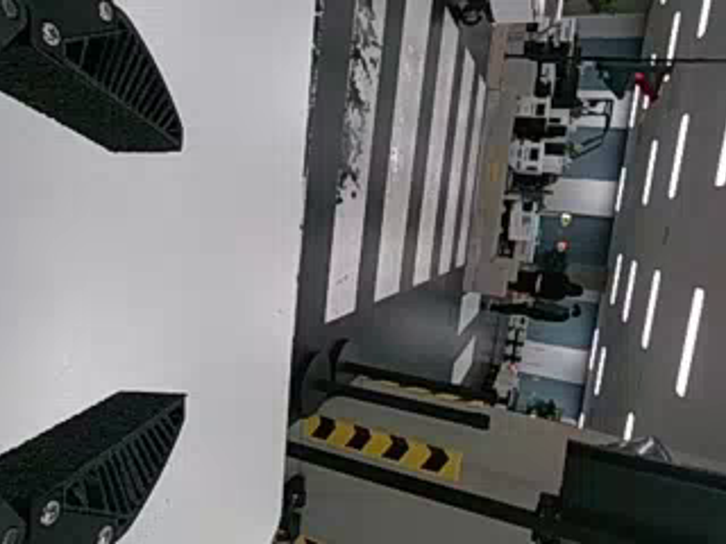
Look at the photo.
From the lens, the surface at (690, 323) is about 5.51 m away.
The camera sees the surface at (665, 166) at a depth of 8.25 m.
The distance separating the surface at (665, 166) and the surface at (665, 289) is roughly 2.43 m.
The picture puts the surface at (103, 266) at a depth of 0.35 m.
